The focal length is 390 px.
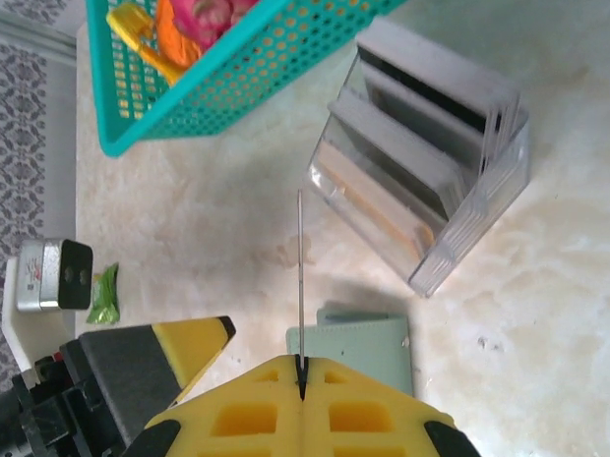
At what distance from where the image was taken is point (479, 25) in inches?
9.33

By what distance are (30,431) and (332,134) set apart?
222mm

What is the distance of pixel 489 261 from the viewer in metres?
0.228

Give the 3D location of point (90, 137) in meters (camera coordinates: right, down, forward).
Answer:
(-0.361, -0.153, 0.644)

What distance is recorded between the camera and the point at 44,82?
70.2 cm

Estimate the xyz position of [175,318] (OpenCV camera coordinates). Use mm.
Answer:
(-151, 105, 447)

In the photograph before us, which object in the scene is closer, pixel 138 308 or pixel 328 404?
pixel 328 404

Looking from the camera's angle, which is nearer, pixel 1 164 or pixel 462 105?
pixel 462 105

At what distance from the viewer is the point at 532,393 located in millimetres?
210

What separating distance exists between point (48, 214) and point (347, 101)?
2.221 ft

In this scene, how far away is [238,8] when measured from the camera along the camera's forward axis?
29.0 cm

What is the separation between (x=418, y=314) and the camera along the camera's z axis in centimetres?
25.5

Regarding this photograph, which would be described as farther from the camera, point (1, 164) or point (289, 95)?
point (1, 164)

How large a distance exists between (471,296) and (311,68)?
0.220 meters

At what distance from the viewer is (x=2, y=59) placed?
2.161 ft

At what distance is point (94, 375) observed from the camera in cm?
18.6

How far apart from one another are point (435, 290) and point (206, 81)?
8.39 inches

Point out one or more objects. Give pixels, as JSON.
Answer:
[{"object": "clear box", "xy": [464, 243]}]
